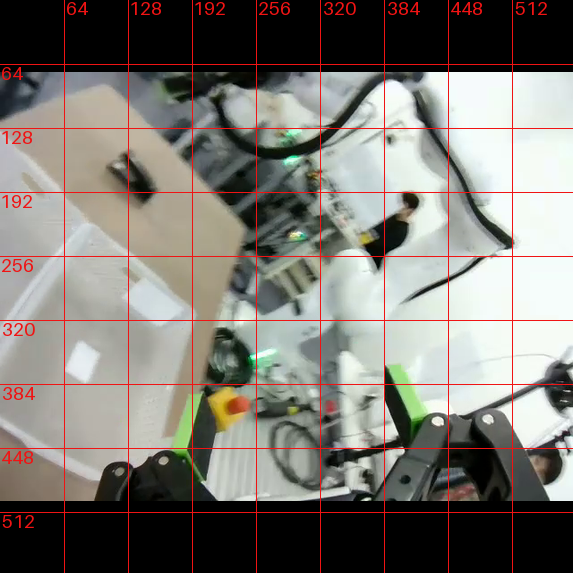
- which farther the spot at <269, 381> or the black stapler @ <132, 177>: the spot at <269, 381>
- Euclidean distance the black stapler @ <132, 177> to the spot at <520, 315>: 2716mm
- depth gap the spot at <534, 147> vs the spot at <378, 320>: 2186mm
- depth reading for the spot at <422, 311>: 2842mm
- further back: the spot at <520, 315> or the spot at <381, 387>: the spot at <520, 315>
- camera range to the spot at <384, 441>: 953mm
